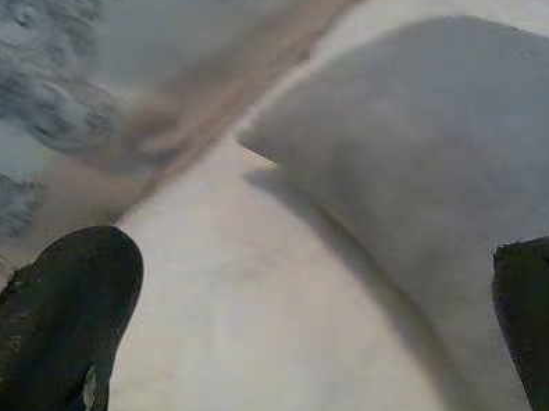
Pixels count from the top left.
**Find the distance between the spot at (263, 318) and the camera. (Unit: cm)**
43.5 centimeters.

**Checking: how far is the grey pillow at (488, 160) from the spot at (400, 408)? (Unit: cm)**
The distance is about 16.4 centimeters.

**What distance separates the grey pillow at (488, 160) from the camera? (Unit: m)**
About 0.315 meters.

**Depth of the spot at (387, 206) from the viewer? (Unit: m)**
Its depth is about 0.356 meters.

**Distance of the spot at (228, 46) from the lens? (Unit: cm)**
The camera is 76.7 centimeters from the spot at (228, 46).

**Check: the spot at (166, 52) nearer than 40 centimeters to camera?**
no

